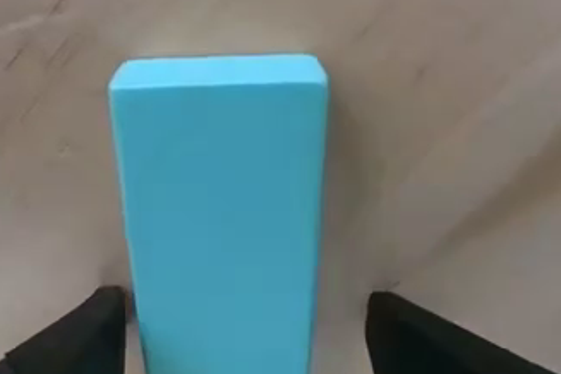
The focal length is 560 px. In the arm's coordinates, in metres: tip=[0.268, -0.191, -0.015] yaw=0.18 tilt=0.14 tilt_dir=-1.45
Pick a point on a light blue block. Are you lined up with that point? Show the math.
Light blue block: pixel (217, 115)
Going straight down, the gripper lands at: (262, 319)
Error right in the picture: about -0.009 m
Error up in the picture: about 0.045 m
Picture right, in the arm's axes = (cos(yaw), sin(yaw)) = (cos(0.18), sin(0.18)) = (0.984, 0.179)
Picture up, in the arm's axes = (-sin(yaw), cos(yaw)) = (-0.179, 0.984)
Move = error right * picture right + error up * picture up = -0.009 * (0.984, 0.179) + 0.045 * (-0.179, 0.984) = (-0.017, 0.043) m
New position = tip + move = (0.268, -0.191) + (-0.017, 0.043) = (0.251, -0.148) m
Length of the move = sqrt((-0.017)^2 + 0.043^2) = 0.046 m
Lined up (within 0.02 m)? 0.046 >= 0.02, so no
